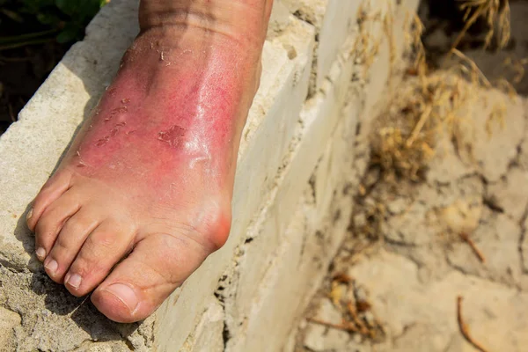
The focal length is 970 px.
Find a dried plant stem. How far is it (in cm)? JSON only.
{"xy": [334, 326], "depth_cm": 70.1}
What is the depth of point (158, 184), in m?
0.42
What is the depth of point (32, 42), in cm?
55.9
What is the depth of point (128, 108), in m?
0.44
